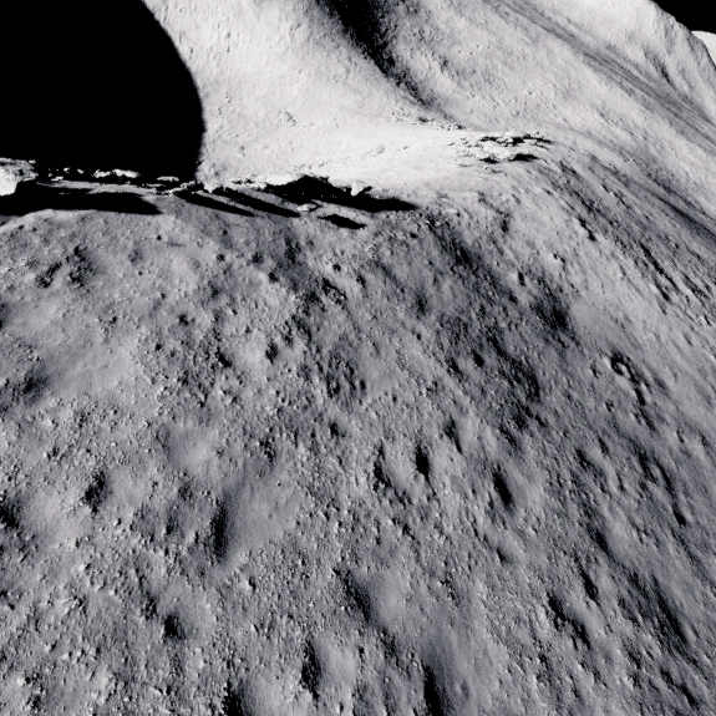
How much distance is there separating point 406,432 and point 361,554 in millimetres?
2832

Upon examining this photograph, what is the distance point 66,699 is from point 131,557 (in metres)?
1.57

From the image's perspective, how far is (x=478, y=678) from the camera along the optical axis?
243 inches

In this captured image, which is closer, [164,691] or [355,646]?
[164,691]

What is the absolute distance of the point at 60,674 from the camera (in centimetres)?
476

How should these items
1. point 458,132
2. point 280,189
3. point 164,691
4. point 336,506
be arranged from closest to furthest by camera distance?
point 164,691
point 336,506
point 280,189
point 458,132

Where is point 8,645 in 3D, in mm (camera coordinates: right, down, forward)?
(-4173, 3440, 4778)

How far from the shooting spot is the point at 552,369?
12187 mm

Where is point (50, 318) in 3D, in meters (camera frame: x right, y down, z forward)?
(-5.88, -0.75, 7.79)

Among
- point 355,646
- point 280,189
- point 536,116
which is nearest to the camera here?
point 355,646

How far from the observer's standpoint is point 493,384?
10.8 m

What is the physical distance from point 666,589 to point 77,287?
14176mm

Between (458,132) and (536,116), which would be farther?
(536,116)

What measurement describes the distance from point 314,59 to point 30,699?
78388 millimetres

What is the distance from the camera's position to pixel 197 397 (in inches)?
303

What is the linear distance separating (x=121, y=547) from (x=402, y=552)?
449 centimetres

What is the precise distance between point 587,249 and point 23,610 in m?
22.9

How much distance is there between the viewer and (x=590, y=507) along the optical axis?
9.19 m

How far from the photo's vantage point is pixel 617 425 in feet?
37.7

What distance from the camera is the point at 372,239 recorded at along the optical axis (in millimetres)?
13932

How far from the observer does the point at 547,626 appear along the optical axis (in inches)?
278

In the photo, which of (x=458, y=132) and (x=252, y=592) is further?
(x=458, y=132)

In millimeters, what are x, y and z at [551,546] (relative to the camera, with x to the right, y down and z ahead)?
(4060, 3956, 8175)
